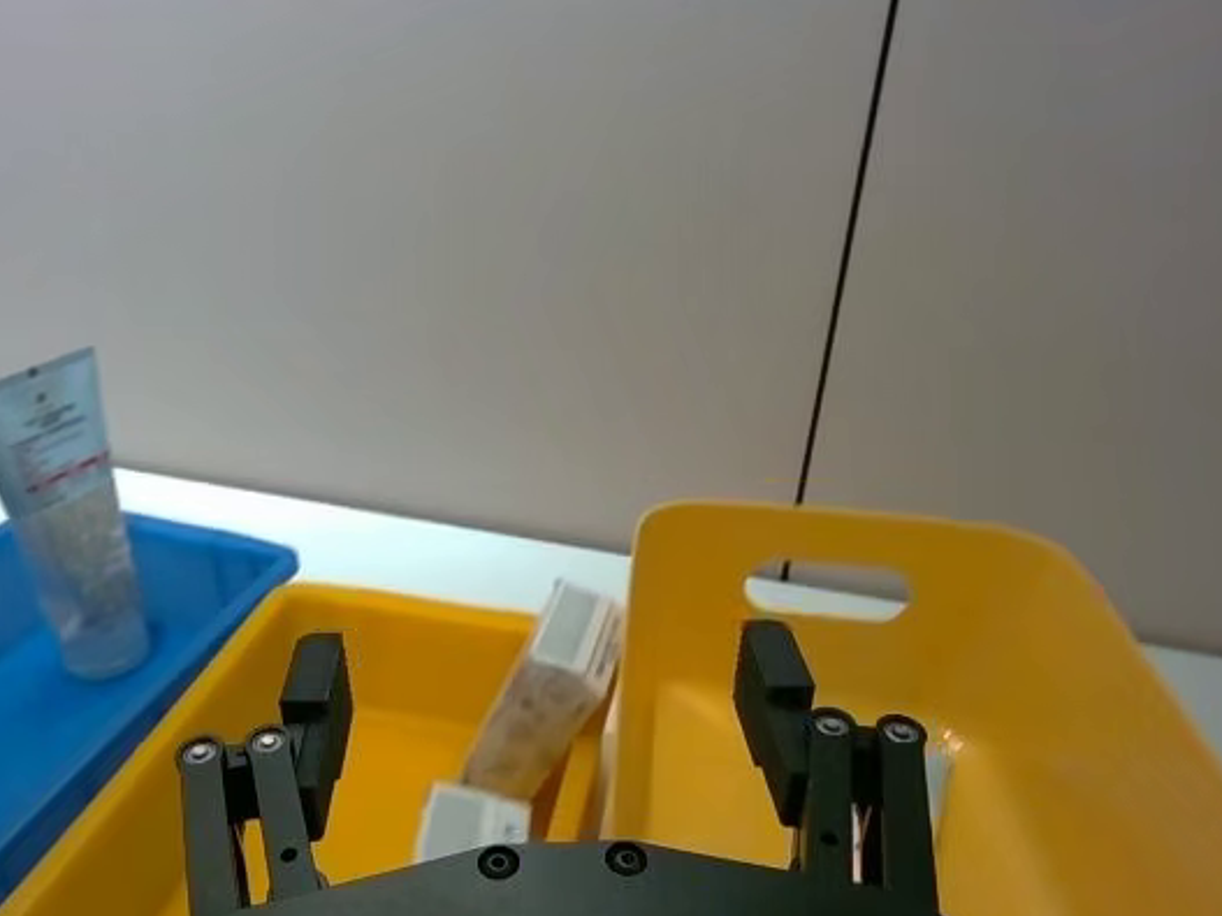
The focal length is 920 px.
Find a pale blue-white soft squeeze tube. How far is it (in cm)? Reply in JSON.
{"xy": [33, 418], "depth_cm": 40.7}
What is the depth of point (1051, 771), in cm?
36.5
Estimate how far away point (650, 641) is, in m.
0.444
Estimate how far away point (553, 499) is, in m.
0.590
